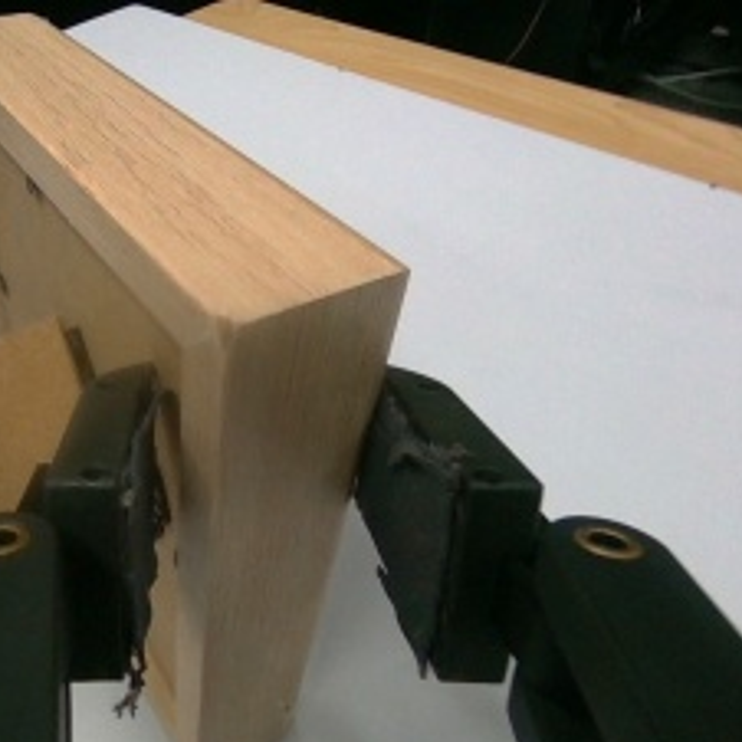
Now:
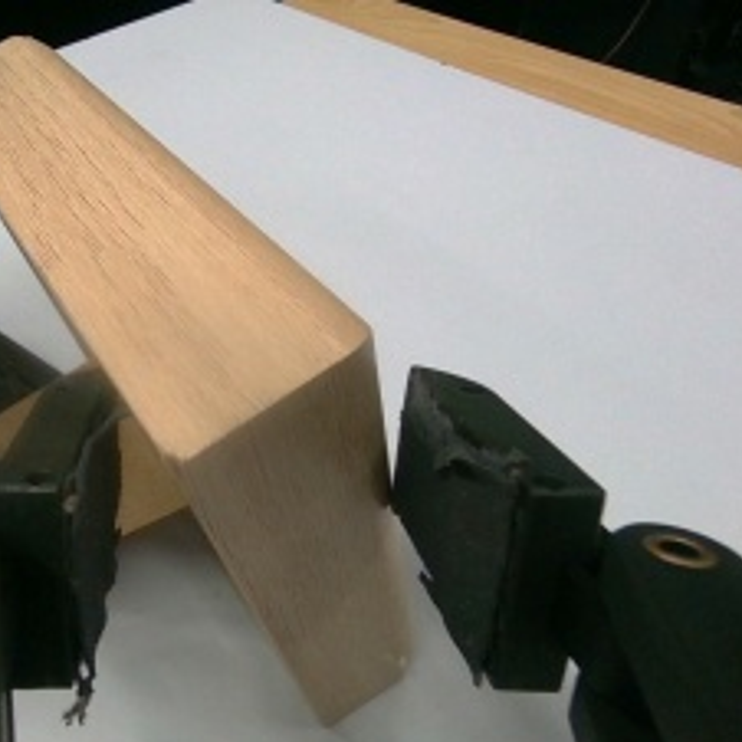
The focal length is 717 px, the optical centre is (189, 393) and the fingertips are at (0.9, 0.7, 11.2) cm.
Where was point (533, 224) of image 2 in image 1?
[433, 223]
